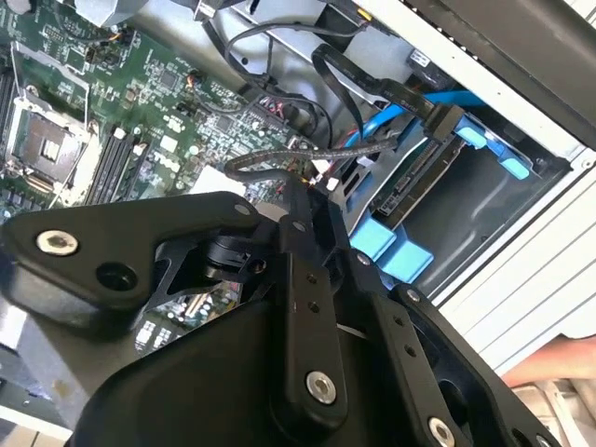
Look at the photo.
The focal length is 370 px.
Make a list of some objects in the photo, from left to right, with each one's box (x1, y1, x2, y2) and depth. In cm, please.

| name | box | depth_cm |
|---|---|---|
| green motherboard | [0, 0, 304, 221] | 33.6 |
| blue cable | [345, 90, 484, 147] | 19.3 |
| blue drive bracket | [454, 116, 532, 180] | 18.7 |

